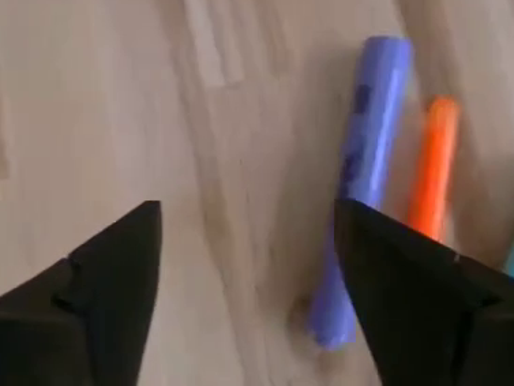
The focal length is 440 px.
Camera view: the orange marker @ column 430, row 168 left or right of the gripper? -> right
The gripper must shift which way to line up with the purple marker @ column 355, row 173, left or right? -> right
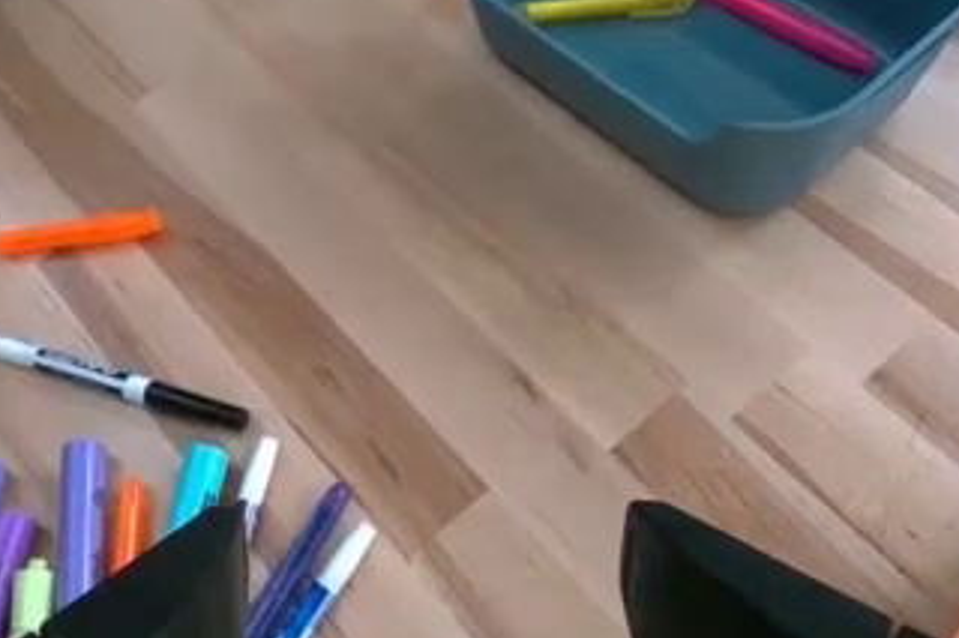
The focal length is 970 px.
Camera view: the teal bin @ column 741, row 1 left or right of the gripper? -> right
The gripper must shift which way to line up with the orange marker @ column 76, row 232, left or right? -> left
